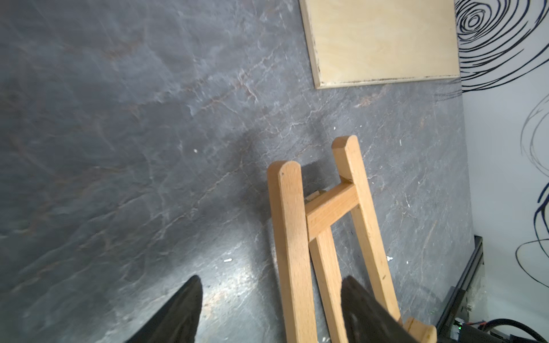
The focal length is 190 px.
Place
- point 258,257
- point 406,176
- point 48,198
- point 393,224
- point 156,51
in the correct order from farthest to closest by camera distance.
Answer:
point 406,176
point 393,224
point 258,257
point 156,51
point 48,198

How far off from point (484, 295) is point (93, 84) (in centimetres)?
86.3

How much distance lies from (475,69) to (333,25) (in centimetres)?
52.4

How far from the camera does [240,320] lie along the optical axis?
0.447 feet

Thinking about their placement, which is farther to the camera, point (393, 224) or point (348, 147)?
point (393, 224)

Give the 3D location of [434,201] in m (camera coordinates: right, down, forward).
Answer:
(0.291, 0.047, 0.344)

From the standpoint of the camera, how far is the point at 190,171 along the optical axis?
0.389ft

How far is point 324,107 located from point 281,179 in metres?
0.11

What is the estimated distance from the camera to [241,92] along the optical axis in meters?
0.14

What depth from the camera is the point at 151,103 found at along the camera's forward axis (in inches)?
4.24

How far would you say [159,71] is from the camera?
0.360ft

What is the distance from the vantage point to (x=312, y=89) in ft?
0.58

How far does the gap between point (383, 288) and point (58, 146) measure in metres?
0.27

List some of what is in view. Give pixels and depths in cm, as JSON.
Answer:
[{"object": "dark grey marbled tabletop", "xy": [119, 148], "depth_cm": 10.0}]

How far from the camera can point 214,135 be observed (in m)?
0.13

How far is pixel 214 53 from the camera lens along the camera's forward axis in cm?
12.7

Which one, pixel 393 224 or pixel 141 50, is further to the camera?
pixel 393 224

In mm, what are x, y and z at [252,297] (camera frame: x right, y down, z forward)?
(-14, 85, 142)
